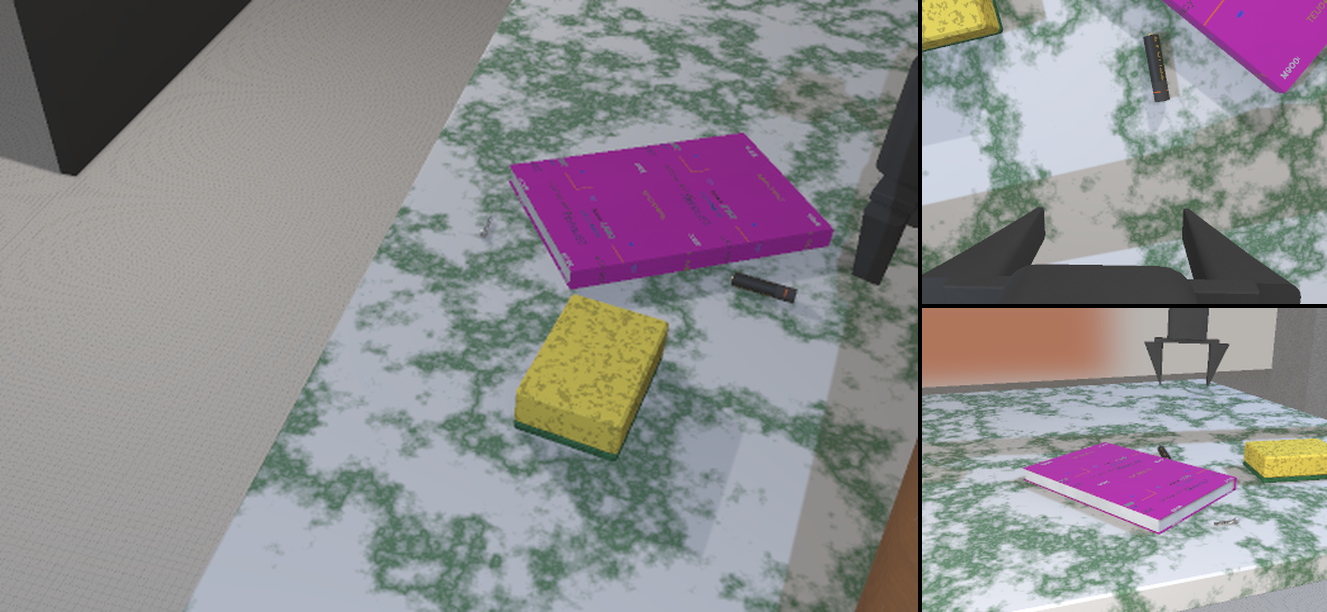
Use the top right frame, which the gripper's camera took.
Give the depth of the battery @ [1157, 67] relative to the camera. [mm] Number only.
225

Give me the difference in range between the spot at pixel [1171, 228] and the spot at pixel [924, 0], the first being farther. [mm] Number only.
68

What's the range from the camera to the spot at pixel [1291, 31]? [mm] Number only.
215

100 millimeters — is the spot at pixel [1154, 31] closer than that to the camera? True or false?
False

So how far away from us is the spot at pixel [1262, 91] in this picture? [mm] Number only.
239

Distance of the spot at pixel [1253, 10] from camera < 100 millimeters? True or false?
False

